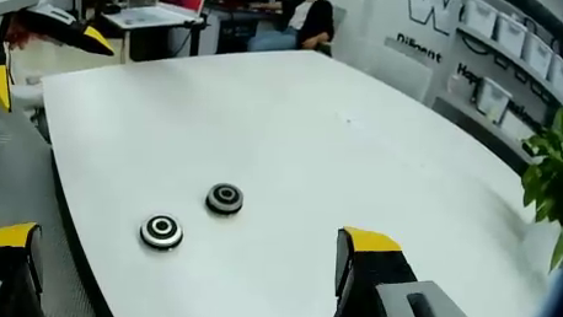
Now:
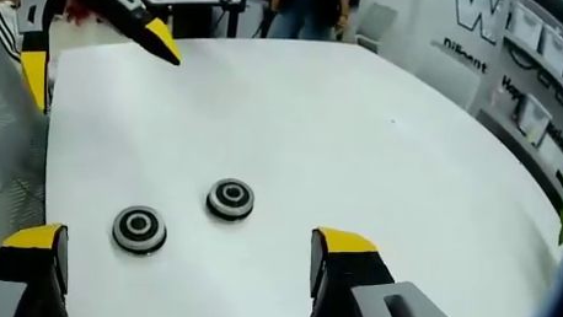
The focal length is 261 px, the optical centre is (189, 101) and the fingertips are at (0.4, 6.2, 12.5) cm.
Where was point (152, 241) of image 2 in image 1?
[173, 239]
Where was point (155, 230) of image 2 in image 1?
[175, 230]
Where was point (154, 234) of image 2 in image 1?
[174, 233]
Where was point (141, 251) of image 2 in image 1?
[165, 247]
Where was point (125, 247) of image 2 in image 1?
[153, 245]
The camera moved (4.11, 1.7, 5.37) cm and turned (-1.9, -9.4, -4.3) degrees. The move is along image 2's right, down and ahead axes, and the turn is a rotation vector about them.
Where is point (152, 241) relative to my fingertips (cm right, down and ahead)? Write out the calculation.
Match in image 1: (173, 239)
Lens distortion: significant, but it mostly cancels in the depth
With the camera's turn undone = (173, 239) rotated by (1.9, 9.4, 4.3) degrees = (206, 228)
Shift in x = 206 − 152 = 54 px
Pixels from centre = 206 − 189 = 17 px
Depth = (focal length × move right − pixels from centre × move ahead) / shift = (261 × 4.11 − 17 × 5.37) / 54 = (1072.71 − 91.29) / 54 = 981.42 / 54 = 18.2 cm
Right of the camera ≈ -2.9 cm
Down from the camera ≈ 11.0 cm
From the fingertips = (right, down, depth) − fingertips = (-2.9, 11.0, 18.2) − (0.4, 6.2, 12.5) = (-3.3, 4.8, 5.7) cm
Would the fingertips close on that exact spot? no
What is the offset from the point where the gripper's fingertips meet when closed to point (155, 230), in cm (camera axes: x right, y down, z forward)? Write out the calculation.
Match in image 1: (175, 230)
Lens distortion: significant, but it mostly cancels in the depth
With the camera's turn undone = (175, 230) rotated by (1.9, 9.4, 4.3) degrees = (209, 220)
Shift in x = 209 − 155 = 54 px
Pixels from centre = 209 − 189 = 20 px
Depth = (focal length × move right − pixels from centre × move ahead) / shift = (261 × 4.11 − 20 × 5.37) / 54 = (1072.71 − 107.4) / 54 = 965.31 / 54 = 17.9 cm
Right of the camera ≈ -2.5 cm
Down from the camera ≈ 9.8 cm
From the fingertips = (right, down, depth) − fingertips = (-2.5, 9.8, 17.9) − (0.4, 6.2, 12.5) = (-2.9, 3.6, 5.4) cm
Would the fingertips close on that exact spot? no
